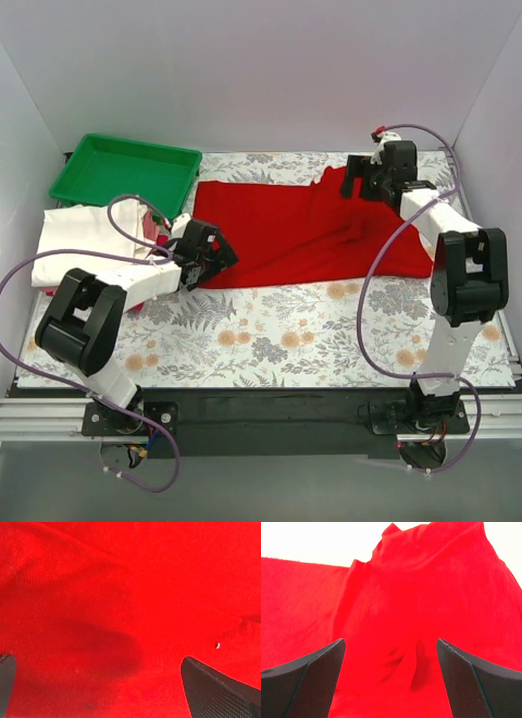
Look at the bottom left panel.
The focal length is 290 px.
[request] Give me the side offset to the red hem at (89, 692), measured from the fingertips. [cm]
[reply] Measured sideways from the fingers, the position of the red hem at (89, 692) is 0.4 cm left.
